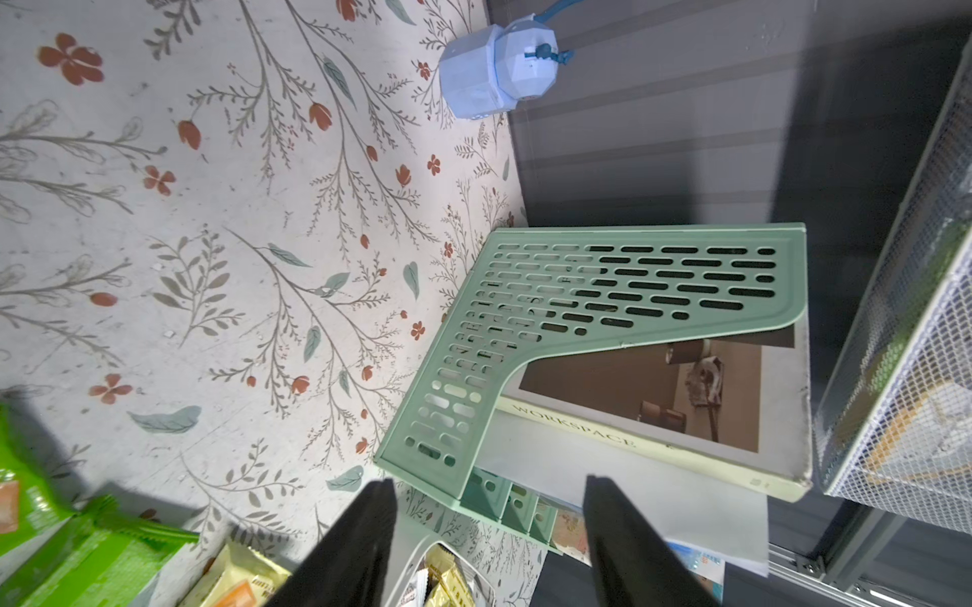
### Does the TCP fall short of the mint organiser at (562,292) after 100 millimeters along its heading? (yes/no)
Yes

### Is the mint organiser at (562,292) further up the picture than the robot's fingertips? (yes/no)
Yes.

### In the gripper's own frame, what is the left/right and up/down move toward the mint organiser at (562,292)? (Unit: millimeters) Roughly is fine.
Go 70 millimeters right and 43 millimeters down.

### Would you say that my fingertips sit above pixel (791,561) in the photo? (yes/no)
Yes.

